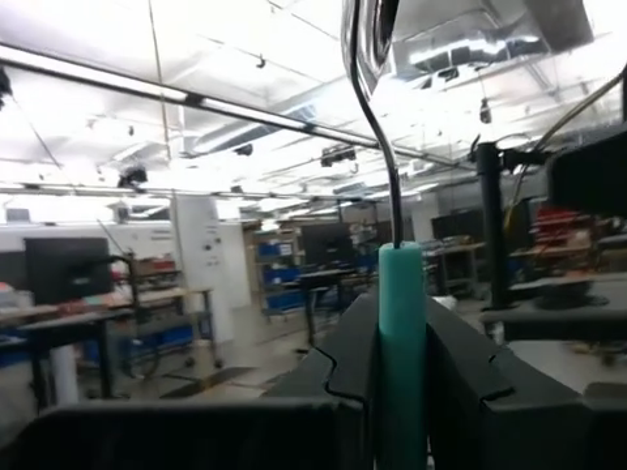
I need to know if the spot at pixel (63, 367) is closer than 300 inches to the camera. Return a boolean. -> True
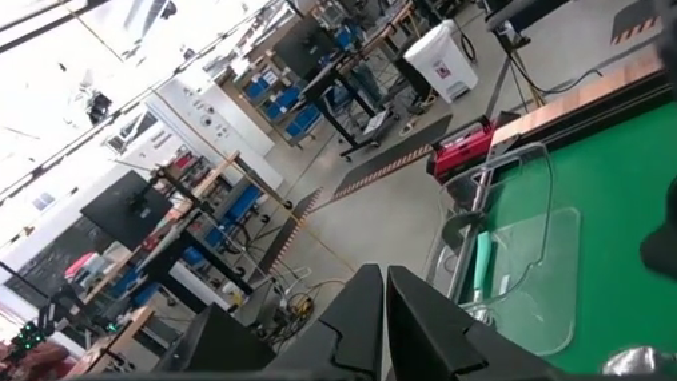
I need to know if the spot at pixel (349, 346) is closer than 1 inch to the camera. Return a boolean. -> False
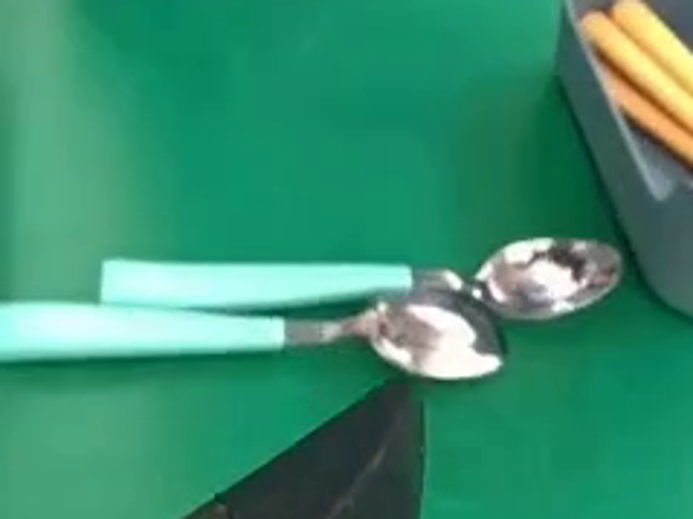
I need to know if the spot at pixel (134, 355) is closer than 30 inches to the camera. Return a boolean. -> True
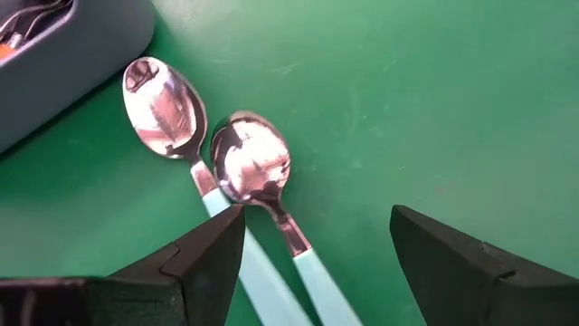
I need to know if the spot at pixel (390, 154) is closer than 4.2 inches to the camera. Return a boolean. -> False
